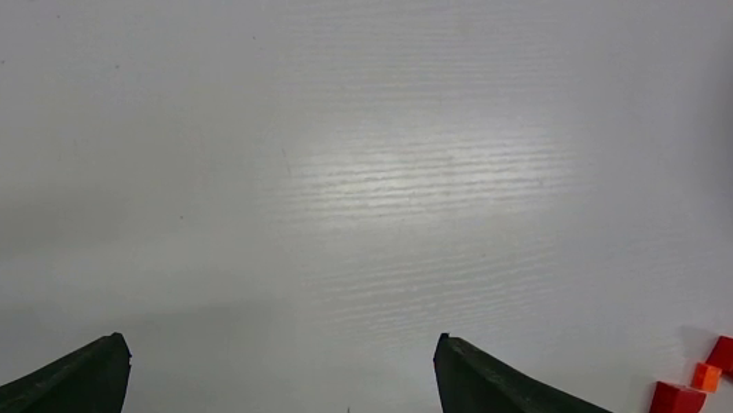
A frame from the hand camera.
What is the projected distance from the fingertips to the red lego brick at [675, 405] along the approach direction, in millimetres? Reply in plain English.
=> Moving straight along its axis, the tool tip reaches the level of the red lego brick at [675, 405] after 58 millimetres.
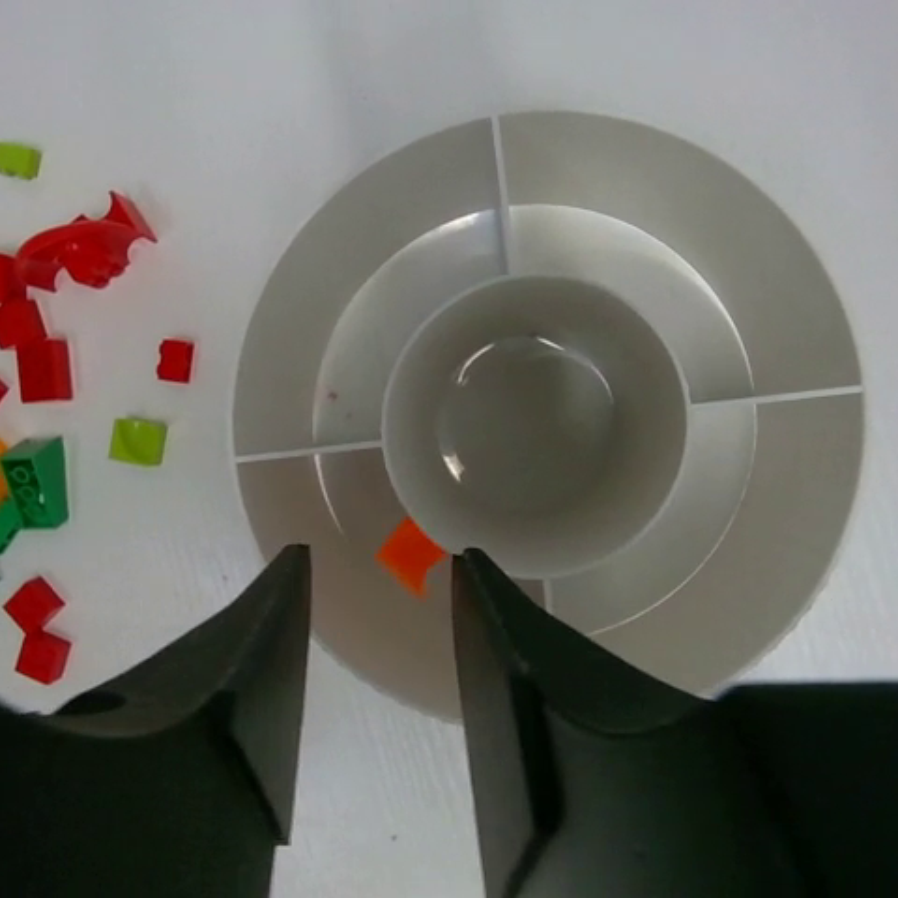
What is the projected distance from the fingertips to the small green brick at [139, 440] along the approach direction, in millimetres? Reply in plain English.
=> Moving straight along its axis, the tool tip reaches the level of the small green brick at [139, 440] after 107 millimetres.
